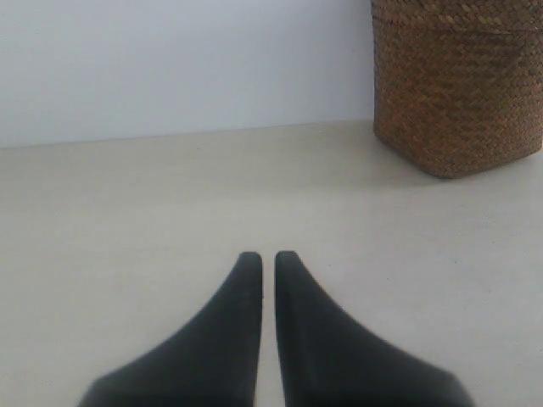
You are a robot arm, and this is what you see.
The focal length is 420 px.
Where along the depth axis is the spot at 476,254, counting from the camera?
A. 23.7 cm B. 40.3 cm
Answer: B.
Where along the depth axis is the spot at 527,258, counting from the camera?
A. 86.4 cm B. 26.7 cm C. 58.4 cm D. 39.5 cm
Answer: D.
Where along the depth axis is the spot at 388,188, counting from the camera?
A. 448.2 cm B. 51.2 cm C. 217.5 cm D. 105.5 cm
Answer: B.
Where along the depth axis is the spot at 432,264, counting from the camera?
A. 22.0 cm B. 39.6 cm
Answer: B.
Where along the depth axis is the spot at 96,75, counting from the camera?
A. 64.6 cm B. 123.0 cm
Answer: A.
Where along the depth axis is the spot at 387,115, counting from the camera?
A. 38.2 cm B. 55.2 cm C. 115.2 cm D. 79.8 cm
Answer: B.
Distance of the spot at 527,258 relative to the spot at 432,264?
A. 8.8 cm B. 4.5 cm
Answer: A.
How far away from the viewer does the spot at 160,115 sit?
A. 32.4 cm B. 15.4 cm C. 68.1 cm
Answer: C.
